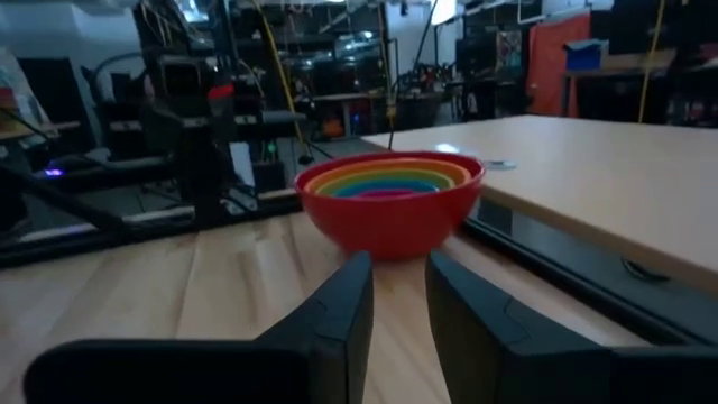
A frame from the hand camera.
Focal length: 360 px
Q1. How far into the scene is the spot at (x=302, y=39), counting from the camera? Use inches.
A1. About 192.9 inches.

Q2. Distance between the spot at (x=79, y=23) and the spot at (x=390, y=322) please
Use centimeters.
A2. 469.5 centimeters or so.

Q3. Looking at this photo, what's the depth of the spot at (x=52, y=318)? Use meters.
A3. The depth is 0.396 meters.

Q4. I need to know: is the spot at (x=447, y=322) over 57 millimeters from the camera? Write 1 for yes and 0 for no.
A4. 1

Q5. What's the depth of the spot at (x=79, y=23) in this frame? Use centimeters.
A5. Roughly 359.4 centimeters from the viewpoint.

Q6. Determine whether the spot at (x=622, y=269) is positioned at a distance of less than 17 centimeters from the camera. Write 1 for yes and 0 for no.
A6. 0

